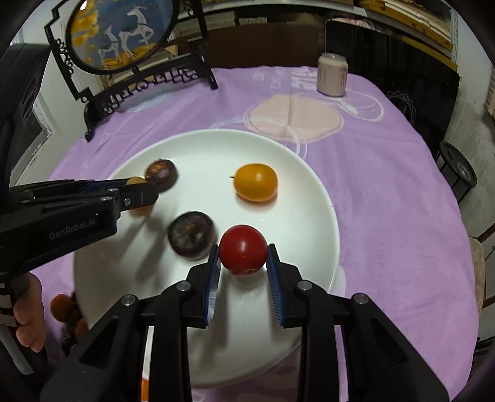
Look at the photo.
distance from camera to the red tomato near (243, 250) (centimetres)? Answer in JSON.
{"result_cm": 10.4}

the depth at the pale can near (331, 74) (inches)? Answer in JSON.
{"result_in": 11.1}

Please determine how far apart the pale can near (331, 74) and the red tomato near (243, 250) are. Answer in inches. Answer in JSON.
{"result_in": 14.6}

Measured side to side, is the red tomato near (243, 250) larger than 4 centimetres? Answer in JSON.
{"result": false}

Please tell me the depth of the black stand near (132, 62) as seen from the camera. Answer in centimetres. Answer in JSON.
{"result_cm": 31.7}

